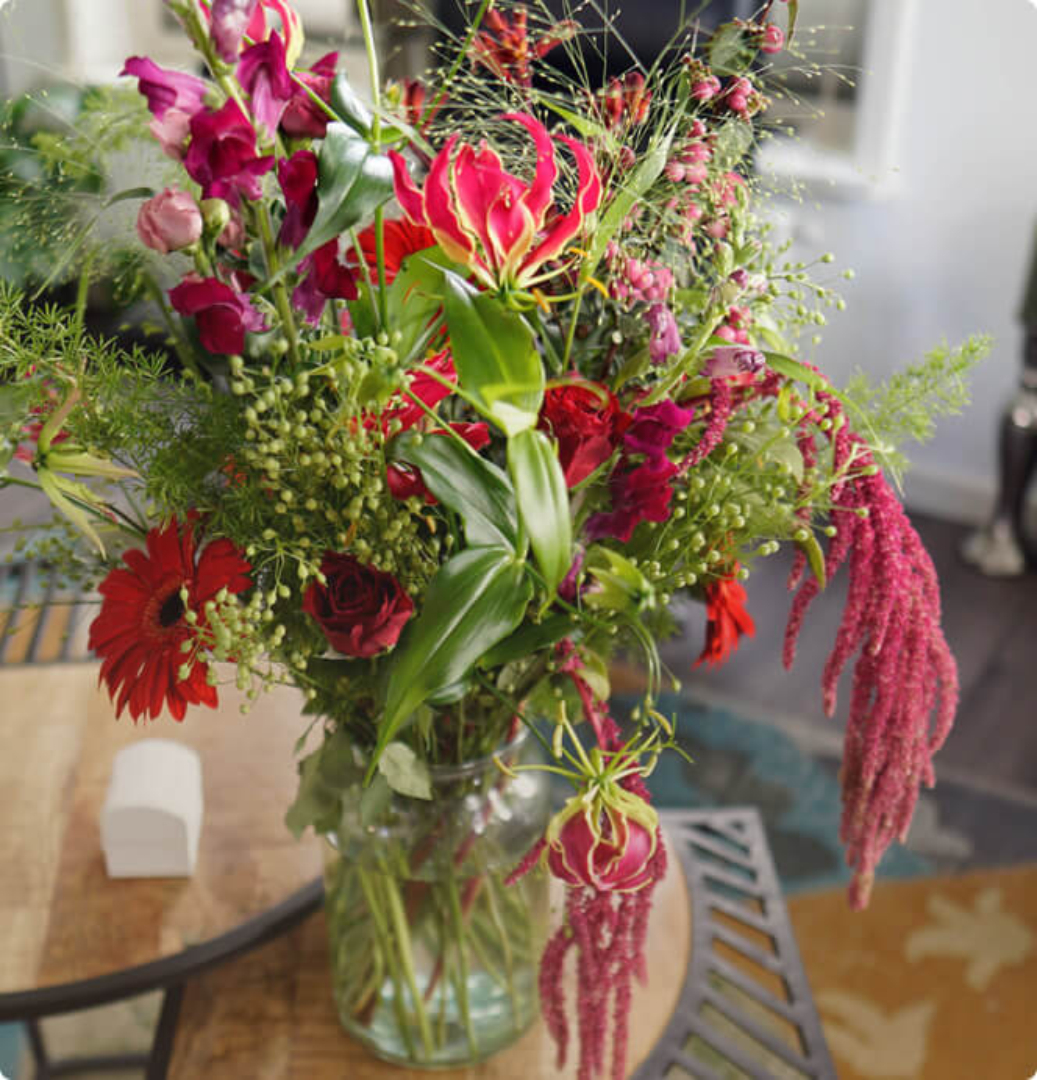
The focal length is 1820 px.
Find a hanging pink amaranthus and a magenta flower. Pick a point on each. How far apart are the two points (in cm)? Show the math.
Hanging pink amaranthus: at (883, 657), depth ≈ 93.9 cm
Magenta flower: at (498, 205), depth ≈ 83.6 cm
Gap across the image ≈ 29.2 cm
Depth gap = 93.9 - 83.6 = 10.3 cm
Straight-line distance = √(gap across the image² + depth gap²) = √(29.2² + 10.3²) = 31.0 cm
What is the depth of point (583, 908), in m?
0.95
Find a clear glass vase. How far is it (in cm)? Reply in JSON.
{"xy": [441, 915], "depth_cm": 112.1}
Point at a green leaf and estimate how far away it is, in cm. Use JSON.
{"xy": [452, 630], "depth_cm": 86.8}
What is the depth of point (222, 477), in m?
0.96
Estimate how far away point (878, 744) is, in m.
0.96
